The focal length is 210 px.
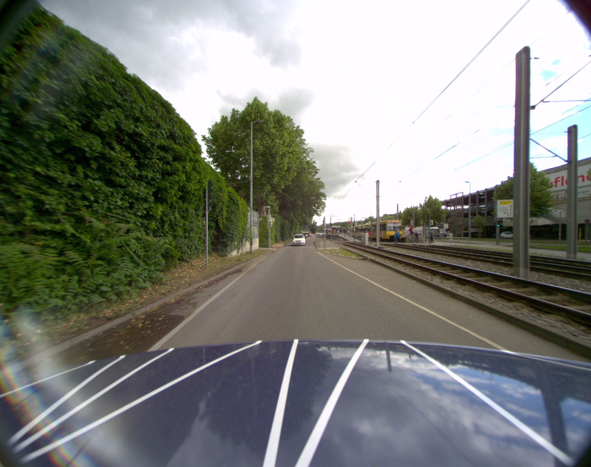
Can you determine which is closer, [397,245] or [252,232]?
[252,232]

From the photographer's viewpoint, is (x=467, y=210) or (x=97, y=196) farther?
(x=467, y=210)

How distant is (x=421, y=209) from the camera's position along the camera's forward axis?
53291 mm

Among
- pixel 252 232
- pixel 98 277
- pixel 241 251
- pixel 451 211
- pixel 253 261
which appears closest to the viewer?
pixel 98 277

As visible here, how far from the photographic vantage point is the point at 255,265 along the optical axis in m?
11.5

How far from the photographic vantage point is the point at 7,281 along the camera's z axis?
109 inches

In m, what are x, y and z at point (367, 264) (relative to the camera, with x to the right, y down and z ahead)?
(3.50, 1.43, 10.20)

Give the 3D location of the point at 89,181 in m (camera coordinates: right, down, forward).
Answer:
(-3.92, -1.03, 3.91)

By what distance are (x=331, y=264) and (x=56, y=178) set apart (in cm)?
973

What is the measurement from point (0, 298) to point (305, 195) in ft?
123

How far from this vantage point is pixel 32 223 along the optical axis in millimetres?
3360

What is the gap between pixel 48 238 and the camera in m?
3.46

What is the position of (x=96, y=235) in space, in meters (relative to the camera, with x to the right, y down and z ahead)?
(-3.53, -0.01, 3.65)

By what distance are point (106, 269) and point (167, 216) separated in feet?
6.76

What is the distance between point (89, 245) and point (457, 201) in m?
70.2

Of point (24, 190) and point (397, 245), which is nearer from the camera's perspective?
point (24, 190)

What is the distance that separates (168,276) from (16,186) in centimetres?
417

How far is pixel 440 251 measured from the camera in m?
16.5

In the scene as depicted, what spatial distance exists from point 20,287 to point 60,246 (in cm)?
99

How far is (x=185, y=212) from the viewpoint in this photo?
22.0 ft

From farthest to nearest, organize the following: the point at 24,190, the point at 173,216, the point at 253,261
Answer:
the point at 253,261 → the point at 173,216 → the point at 24,190

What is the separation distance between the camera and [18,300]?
282 centimetres

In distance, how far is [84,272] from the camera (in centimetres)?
390
